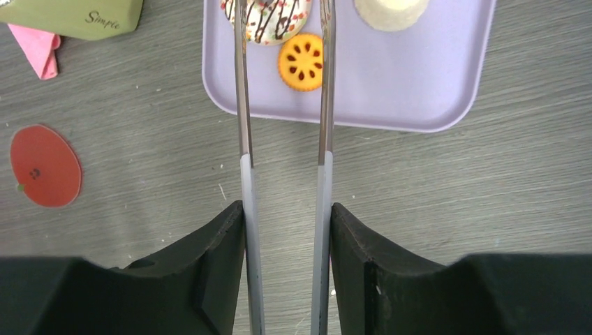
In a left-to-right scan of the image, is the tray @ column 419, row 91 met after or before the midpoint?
After.

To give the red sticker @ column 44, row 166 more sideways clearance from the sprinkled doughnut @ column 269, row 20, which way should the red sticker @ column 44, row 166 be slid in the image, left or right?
Left.

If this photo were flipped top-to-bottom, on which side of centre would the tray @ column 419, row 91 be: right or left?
Right.

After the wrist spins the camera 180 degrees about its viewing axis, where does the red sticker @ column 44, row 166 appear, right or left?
Right.

